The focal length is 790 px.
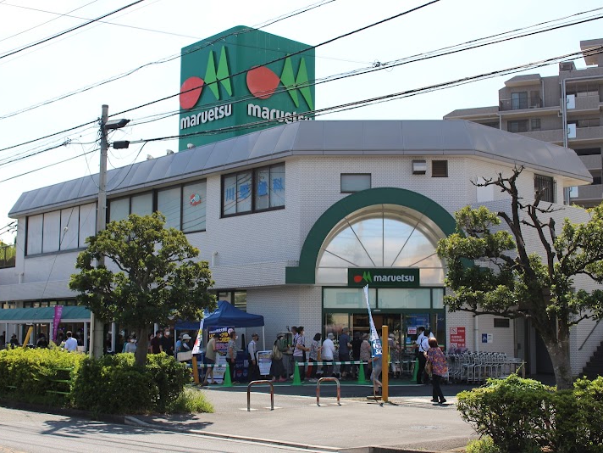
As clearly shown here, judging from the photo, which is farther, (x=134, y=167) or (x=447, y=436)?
(x=134, y=167)

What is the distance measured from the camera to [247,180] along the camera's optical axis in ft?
96.5

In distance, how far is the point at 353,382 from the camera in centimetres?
2519

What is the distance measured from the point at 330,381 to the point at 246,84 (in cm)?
1873

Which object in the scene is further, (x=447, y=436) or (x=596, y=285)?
(x=596, y=285)

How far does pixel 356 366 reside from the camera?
1024 inches

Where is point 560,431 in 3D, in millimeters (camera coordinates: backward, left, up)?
(-10809, -3539, -2798)

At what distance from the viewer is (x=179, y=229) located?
32.4 m

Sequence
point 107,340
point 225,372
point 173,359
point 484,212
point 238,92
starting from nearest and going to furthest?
point 484,212, point 173,359, point 225,372, point 107,340, point 238,92

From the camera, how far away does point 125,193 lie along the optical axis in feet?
115

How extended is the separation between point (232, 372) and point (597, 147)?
4342 centimetres

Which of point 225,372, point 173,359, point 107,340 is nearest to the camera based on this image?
point 173,359

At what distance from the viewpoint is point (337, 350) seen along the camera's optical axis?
2621cm

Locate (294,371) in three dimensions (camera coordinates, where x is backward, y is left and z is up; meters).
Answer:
(-25.28, 0.23, -4.68)

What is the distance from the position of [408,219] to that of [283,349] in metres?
6.46

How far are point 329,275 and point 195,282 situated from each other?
9023 mm

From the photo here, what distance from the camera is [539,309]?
504 inches

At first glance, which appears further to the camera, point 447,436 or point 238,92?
point 238,92

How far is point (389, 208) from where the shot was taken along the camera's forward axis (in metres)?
27.4

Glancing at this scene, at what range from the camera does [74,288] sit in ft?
58.7

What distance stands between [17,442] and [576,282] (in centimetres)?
2060

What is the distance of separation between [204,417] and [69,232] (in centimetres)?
2419

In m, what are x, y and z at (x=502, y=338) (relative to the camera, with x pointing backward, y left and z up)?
(-27.76, -7.08, -3.95)
